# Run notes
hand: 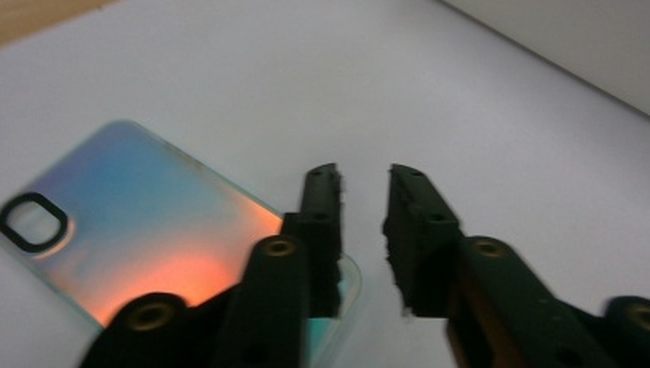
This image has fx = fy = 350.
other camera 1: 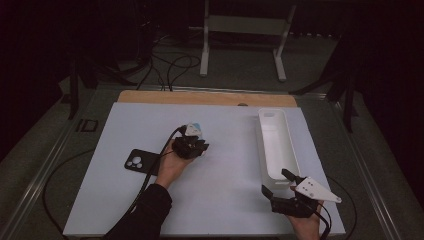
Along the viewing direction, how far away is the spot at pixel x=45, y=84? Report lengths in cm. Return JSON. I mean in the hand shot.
{"value_cm": 19.5}
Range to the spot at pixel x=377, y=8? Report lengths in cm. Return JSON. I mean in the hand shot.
{"value_cm": 24.8}
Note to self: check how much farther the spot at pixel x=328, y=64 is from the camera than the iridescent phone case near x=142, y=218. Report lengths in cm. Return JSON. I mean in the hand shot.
{"value_cm": 5.9}
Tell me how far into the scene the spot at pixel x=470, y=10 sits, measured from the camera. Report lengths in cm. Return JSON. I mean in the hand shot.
{"value_cm": 23.9}
